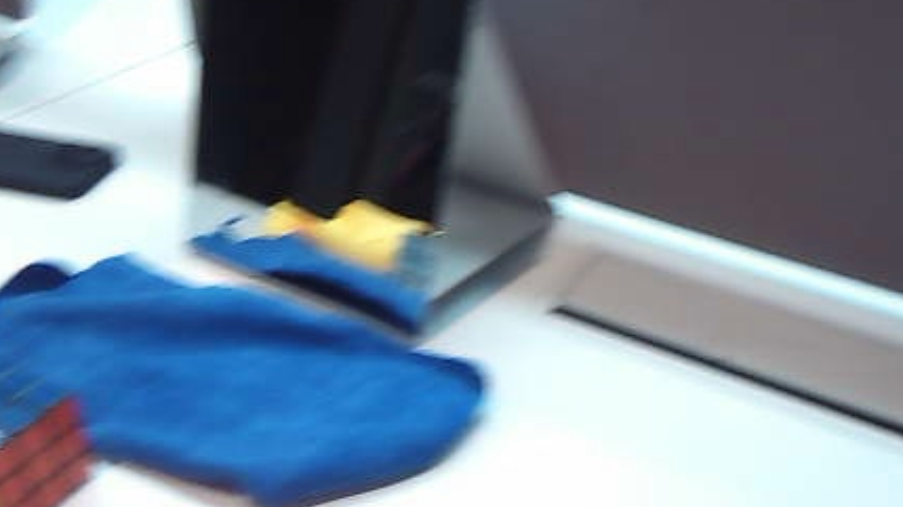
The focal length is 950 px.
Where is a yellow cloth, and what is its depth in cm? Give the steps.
Location: (365, 232)
Edges: (338, 253), (354, 201)
Span in the image = sqrt((354 - 338)^2 + (253 - 201)^2) = 54 px
Real span ≈ 3.8 cm
Depth = focal length * real span / span in the image = 950 * 3.8 / 54 = 66.9 cm
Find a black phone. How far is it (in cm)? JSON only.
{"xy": [59, 169], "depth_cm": 74.9}
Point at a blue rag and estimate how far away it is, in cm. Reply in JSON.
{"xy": [276, 400], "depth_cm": 55.6}
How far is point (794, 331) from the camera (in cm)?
66.8
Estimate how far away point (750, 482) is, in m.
0.541
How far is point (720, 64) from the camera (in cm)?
64.9
